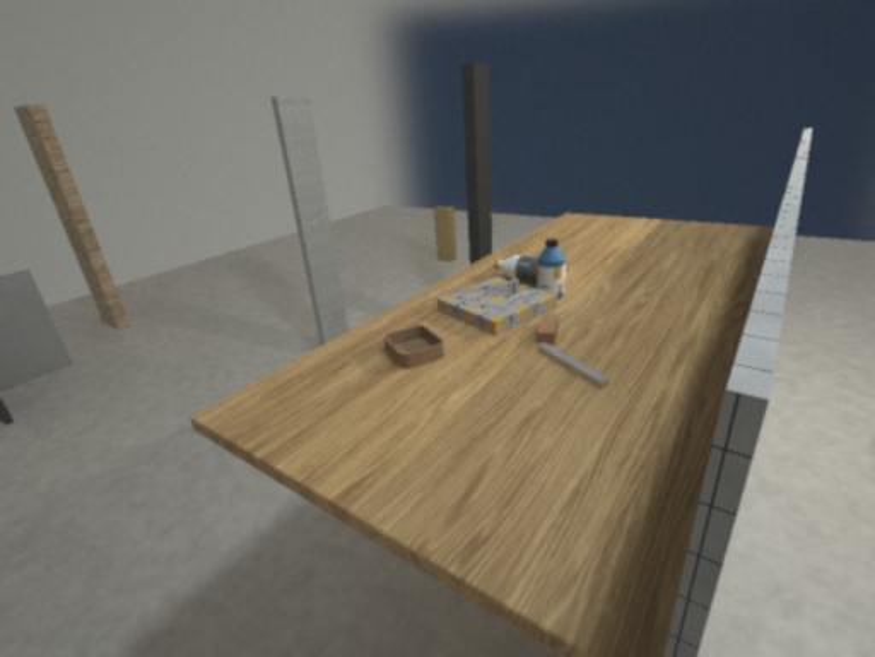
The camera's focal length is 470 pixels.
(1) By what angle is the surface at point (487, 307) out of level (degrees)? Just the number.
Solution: 1
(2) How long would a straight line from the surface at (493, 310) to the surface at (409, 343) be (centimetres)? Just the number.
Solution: 20.5
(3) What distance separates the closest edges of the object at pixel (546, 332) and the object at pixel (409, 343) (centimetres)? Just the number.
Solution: 19.3
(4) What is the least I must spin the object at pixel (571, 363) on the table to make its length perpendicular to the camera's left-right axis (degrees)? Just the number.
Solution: 26
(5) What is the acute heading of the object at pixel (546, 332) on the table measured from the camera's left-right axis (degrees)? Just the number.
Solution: 72
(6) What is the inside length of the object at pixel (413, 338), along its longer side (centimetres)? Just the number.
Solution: 10.1
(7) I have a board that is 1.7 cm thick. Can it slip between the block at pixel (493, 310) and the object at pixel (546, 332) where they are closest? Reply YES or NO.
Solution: YES
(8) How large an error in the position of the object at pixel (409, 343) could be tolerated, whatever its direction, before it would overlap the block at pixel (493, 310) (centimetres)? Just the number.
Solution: 11.4
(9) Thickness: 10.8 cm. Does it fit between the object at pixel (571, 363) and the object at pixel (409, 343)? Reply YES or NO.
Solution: YES
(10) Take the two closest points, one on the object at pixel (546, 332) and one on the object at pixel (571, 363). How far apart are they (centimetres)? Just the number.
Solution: 2.3
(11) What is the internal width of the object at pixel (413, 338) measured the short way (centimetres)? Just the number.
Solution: 8.8
